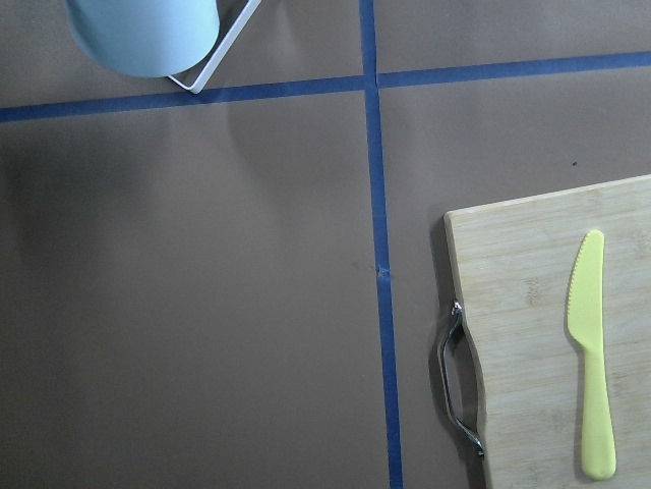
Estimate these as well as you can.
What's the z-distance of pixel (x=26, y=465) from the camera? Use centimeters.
About 34.5 cm
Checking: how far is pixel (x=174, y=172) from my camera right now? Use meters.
About 0.326 m
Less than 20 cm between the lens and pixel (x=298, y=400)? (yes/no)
No
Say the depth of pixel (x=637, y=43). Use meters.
About 0.312 m
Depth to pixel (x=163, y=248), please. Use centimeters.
About 33.0 cm
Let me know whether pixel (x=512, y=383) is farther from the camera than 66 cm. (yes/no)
No
